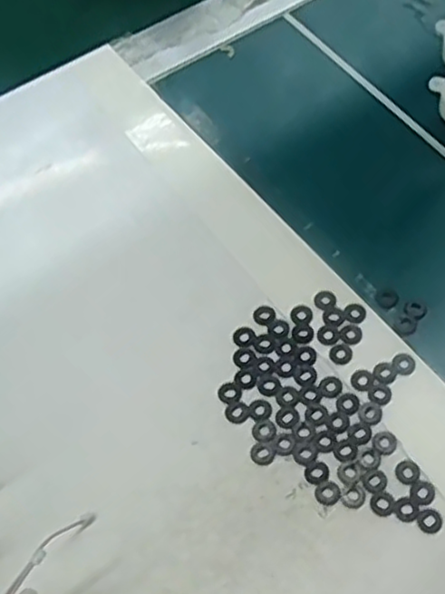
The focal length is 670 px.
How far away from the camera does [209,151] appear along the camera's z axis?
388 mm

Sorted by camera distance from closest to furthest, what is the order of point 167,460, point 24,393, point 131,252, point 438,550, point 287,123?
point 438,550 < point 167,460 < point 24,393 < point 131,252 < point 287,123

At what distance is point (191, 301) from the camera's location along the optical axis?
33.4 centimetres

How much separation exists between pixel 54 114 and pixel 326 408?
0.237 m

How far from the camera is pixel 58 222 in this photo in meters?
0.371

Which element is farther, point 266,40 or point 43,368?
point 266,40

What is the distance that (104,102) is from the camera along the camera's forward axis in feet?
1.360

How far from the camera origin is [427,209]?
351 millimetres

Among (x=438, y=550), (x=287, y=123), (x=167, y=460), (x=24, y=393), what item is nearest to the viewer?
(x=438, y=550)

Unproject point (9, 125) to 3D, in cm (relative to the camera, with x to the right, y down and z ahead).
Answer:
(-11.5, -9.2, 41.5)

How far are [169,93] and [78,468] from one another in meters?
0.225

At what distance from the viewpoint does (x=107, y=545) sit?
275 millimetres

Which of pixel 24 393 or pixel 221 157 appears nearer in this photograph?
pixel 24 393

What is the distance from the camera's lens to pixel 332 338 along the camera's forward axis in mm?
313

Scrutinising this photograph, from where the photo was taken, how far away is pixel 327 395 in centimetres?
29.7

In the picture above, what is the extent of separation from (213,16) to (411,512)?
0.329 meters

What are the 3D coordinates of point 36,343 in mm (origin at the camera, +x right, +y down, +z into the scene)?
(-86, 24, 336)

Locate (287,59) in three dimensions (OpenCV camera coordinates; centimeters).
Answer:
(4.1, -13.9, 42.2)

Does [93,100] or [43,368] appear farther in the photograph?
[93,100]

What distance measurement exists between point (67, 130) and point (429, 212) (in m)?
0.206

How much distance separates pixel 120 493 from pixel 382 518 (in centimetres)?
11.2

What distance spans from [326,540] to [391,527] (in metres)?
0.027

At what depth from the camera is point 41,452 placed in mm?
306
